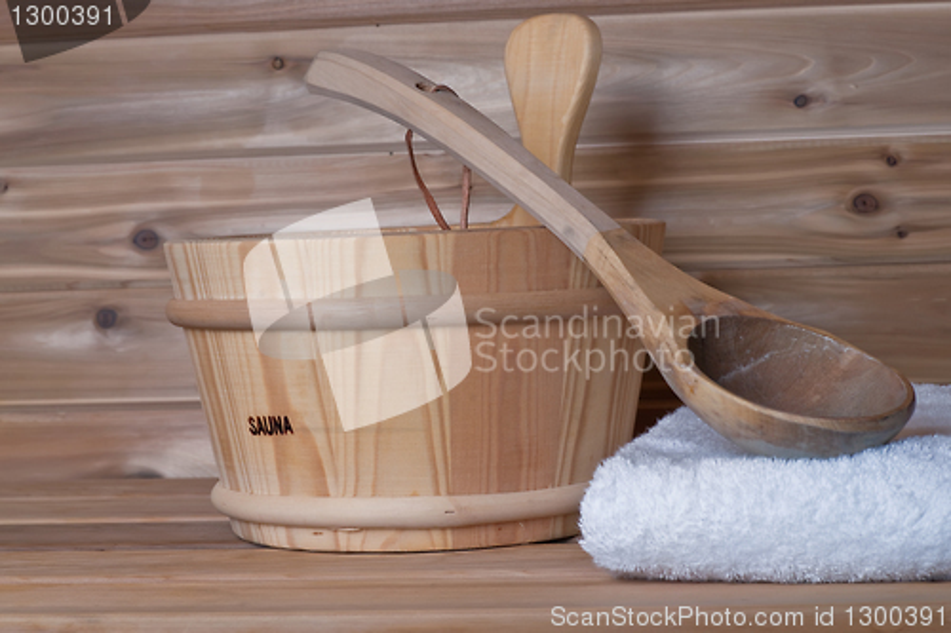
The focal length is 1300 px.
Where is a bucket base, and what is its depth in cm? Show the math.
Pixel: (409, 537)
Endpoints: (234, 533), (577, 533)
Apparent size = 577 - 234 = 343 px
Actual size ≈ 18.7 cm
Depth = focal length · actual size / apparent size = 1300 · 18.7 / 343 = 70.9 cm
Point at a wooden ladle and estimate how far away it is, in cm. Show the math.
Pixel: (660, 297)
Endpoints: (324, 52), (872, 445)
Apparent size = √((872 - 324)² + (445 - 52)²) = 674 px
Actual size ≈ 35.4 cm
Depth = focal length · actual size / apparent size = 1300 · 35.4 / 674 = 68.3 cm
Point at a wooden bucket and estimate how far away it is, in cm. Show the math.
Pixel: (432, 445)
Endpoints: (204, 400), (638, 388)
Apparent size = √((638 - 204)² + (400 - 388)²) = 434 px
Actual size ≈ 23.1 cm
Depth = focal length · actual size / apparent size = 1300 · 23.1 / 434 = 69.2 cm
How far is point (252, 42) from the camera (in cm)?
93.1
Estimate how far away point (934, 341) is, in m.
0.92
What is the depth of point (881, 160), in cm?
91.3
